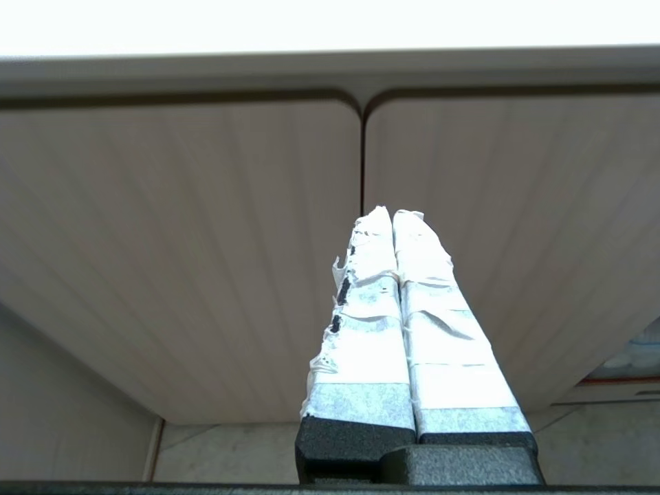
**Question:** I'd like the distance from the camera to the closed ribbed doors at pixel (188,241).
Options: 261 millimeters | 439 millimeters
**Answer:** 439 millimeters

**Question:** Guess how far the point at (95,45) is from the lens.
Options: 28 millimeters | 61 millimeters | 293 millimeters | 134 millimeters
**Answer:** 293 millimeters

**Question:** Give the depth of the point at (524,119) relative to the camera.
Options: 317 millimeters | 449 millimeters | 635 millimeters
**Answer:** 317 millimeters

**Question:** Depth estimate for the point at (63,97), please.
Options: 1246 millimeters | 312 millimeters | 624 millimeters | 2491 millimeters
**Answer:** 312 millimeters

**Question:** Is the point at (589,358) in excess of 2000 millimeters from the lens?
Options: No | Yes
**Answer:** No

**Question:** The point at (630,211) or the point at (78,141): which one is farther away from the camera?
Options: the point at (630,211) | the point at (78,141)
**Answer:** the point at (630,211)

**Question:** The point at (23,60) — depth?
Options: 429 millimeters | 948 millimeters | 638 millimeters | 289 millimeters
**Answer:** 289 millimeters

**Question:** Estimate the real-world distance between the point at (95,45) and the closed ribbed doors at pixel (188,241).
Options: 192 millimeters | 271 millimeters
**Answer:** 192 millimeters

